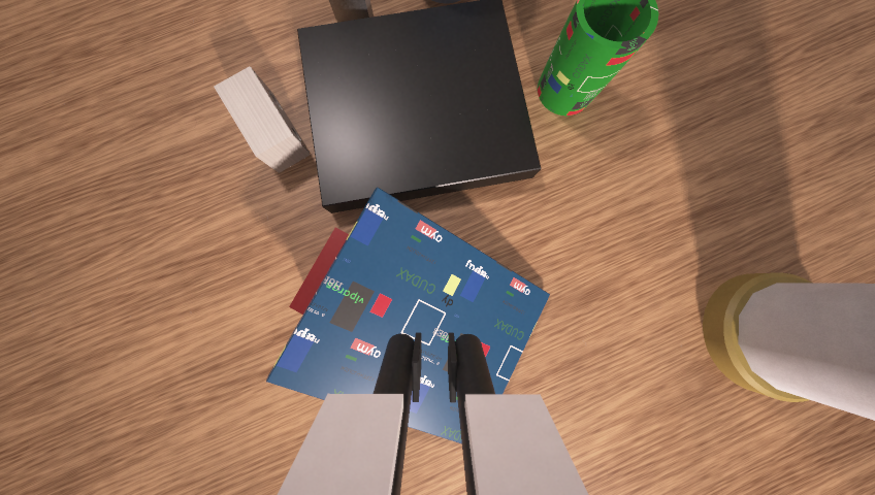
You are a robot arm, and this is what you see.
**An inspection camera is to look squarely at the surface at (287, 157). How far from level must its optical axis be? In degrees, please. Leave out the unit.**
0

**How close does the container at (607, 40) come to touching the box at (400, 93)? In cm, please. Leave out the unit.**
2.0

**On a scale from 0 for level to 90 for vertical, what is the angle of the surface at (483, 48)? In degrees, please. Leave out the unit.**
0

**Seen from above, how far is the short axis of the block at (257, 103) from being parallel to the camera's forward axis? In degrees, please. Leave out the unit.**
57

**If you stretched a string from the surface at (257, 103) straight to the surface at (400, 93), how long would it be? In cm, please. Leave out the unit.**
10.3

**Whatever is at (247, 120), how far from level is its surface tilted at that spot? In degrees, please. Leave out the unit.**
0

